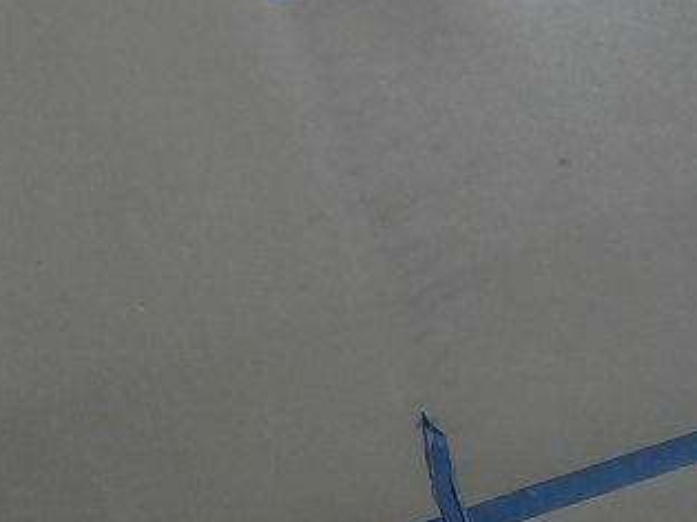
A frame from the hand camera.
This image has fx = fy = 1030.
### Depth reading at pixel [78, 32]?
Roughly 396 mm.

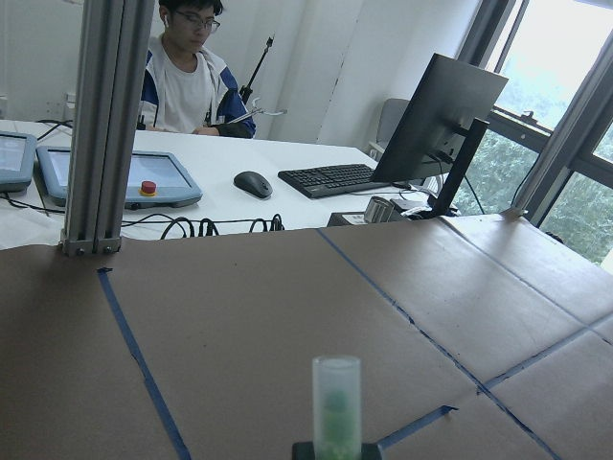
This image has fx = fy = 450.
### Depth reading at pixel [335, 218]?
Roughly 1018 mm.

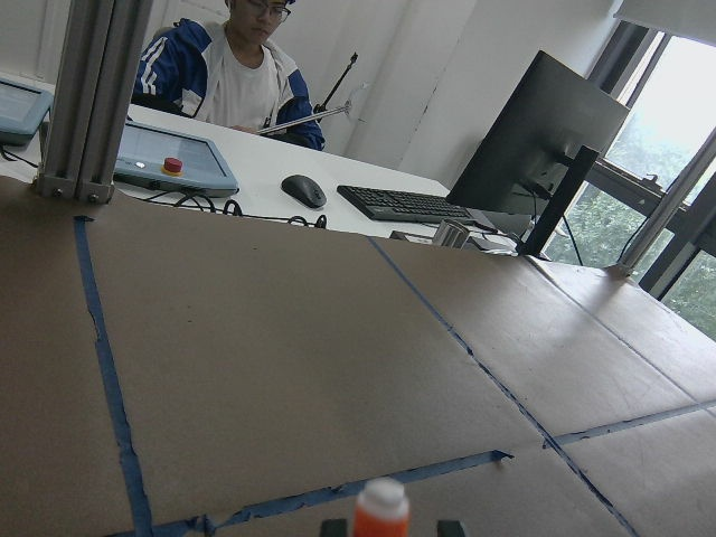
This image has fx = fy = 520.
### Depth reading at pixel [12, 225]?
Roughly 468 mm.

